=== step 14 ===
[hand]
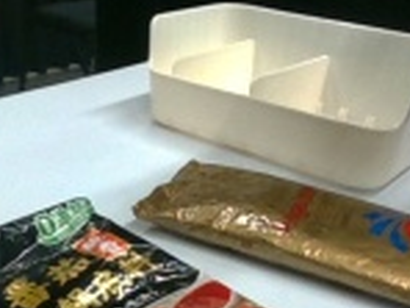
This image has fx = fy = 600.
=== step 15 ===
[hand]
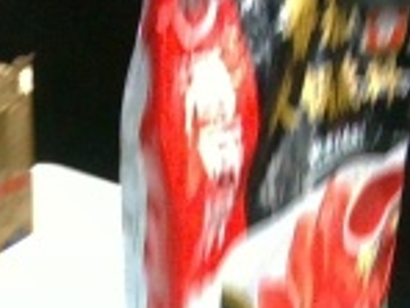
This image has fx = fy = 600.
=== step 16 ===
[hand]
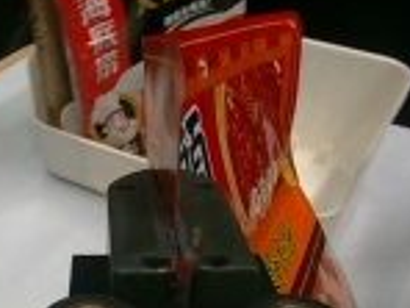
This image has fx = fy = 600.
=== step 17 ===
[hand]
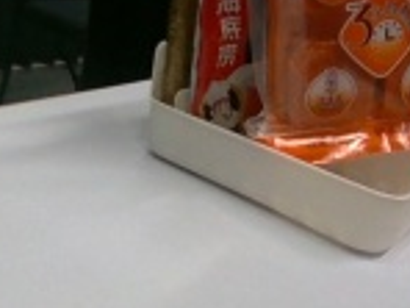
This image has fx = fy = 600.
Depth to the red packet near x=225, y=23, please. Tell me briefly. Estimated at 46.1 cm.
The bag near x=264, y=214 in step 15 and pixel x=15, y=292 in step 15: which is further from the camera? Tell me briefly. Pixel x=15, y=292 in step 15 is more distant.
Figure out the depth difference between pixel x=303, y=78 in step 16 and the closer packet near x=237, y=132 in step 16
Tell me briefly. The gap is 29.1 cm.
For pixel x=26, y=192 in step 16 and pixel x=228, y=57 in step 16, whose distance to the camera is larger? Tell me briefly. Pixel x=26, y=192 in step 16 is further.
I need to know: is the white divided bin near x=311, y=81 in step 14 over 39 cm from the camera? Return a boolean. true
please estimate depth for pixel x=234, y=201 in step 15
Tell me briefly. 19.7 cm or so.
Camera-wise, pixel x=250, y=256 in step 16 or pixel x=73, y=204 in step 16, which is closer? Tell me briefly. Pixel x=250, y=256 in step 16, by the look of it.
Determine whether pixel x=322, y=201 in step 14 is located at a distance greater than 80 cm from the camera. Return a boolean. false
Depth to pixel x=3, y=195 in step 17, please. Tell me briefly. 40.8 cm from the camera.
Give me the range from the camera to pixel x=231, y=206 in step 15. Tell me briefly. That's 19.6 cm.
